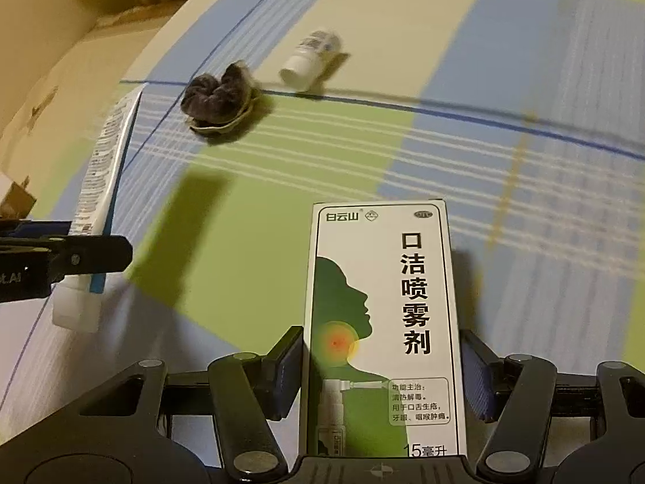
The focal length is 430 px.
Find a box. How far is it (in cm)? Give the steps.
Location: (383, 368)
Edge pixels: (305, 331), (457, 328)
Size in pixels = √((457 - 305)² + (331 - 328)²) = 152 px
Real size ≈ 4.8 cm
Distance = focal length × real size / size in pixels = 430 × 4.8 / 152 = 13.6 cm
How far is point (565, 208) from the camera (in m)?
0.209
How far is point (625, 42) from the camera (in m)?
0.254
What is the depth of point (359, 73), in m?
0.292
